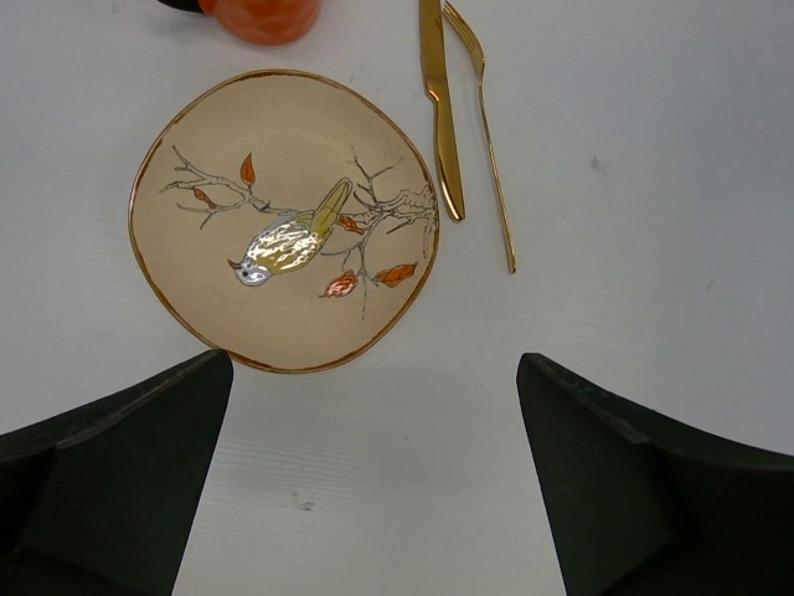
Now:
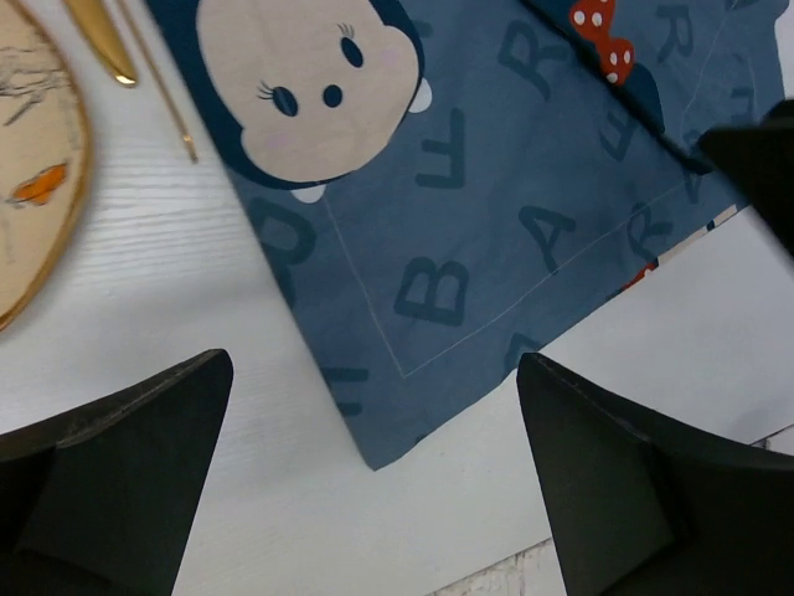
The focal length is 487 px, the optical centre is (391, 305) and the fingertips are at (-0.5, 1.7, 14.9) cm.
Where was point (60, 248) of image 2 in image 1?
[397, 319]
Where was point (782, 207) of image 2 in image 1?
out of view
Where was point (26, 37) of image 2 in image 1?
[422, 187]
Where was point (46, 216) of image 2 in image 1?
[393, 295]
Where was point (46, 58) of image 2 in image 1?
[427, 201]
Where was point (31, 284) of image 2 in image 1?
[374, 338]
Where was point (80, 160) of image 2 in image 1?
[425, 266]
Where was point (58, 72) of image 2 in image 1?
[431, 210]
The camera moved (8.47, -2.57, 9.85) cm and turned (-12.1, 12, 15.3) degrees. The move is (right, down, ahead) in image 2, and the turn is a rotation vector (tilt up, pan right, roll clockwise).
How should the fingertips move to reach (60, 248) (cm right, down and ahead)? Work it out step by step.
In image 1: (397, 319)
Lens distortion: small
Corrected for the turn = (397, 319) rotated by (12.1, -12, -15.3) degrees = (283, 227)
Shift in x = 283 - 60 = 223 px
Pixels from centre = 283 - 391 = -108 px
Depth = (focal length × move right - pixels from centre × move ahead) / shift = (487 × 8.47 - (-108) × 9.85) / 223 = (4124.89 - (-1063.8)) / 223 = 5188.69 / 223 = 23.3 cm
Right of the camera ≈ -16.2 cm
Down from the camera ≈ -2.8 cm
Offset = (right, down, depth) - fingertips = (-16.2, -2.8, 23.3) - (-0.5, 1.7, 14.9) = (-15.7, -4.5, 8.4) cm
Between the fingers? no
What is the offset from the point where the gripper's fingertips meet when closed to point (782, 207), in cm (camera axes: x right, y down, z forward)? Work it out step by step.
In image 1: out of view, so can't triangulate
Depth by eye ≈ 19.7 cm
Right of the camera ≈ 16.1 cm
Down from the camera ≈ -4.0 cm
Offset = (right, down, depth) - fingertips = (16.1, -4.0, 19.7) - (-0.5, 1.7, 14.9) = (16.6, -5.7, 4.8) cm
Between the fingers? no
